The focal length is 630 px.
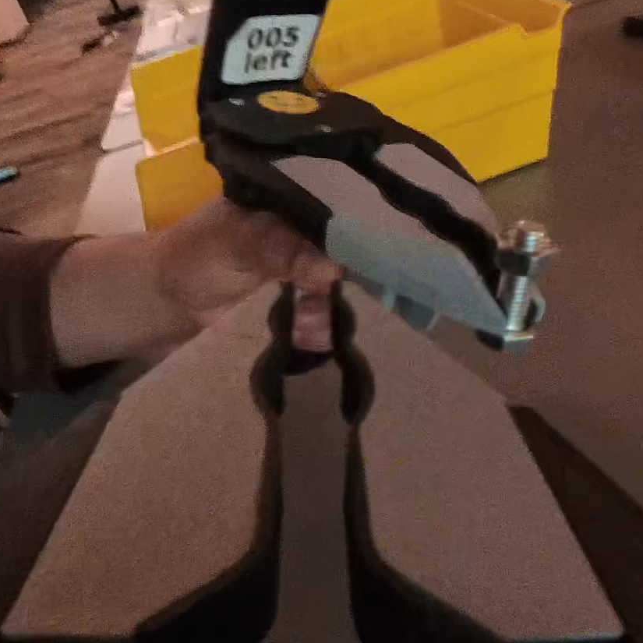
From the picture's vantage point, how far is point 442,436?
9.0cm

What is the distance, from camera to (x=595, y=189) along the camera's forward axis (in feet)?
1.364

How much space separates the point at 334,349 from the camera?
0.134 m

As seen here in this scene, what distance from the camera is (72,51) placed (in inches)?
188.91

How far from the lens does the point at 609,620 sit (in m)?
0.065

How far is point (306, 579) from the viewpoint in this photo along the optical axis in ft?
0.838

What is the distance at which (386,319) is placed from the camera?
0.119 metres

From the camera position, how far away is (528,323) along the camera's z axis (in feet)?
0.624

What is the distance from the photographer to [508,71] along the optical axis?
402mm
